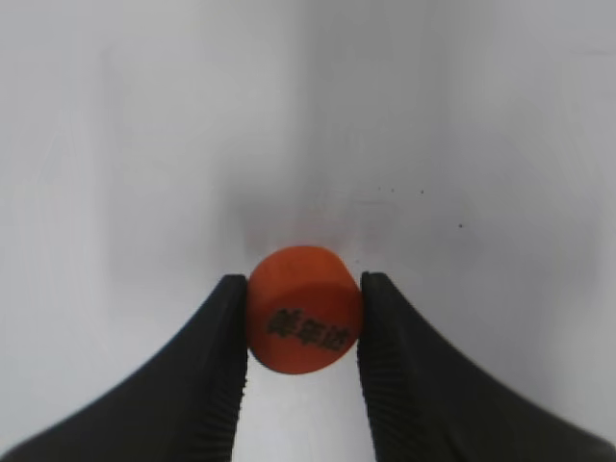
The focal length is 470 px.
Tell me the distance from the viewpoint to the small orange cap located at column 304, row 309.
4 in

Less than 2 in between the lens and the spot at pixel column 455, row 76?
nope

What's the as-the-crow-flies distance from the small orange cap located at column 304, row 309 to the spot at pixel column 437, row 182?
2 in

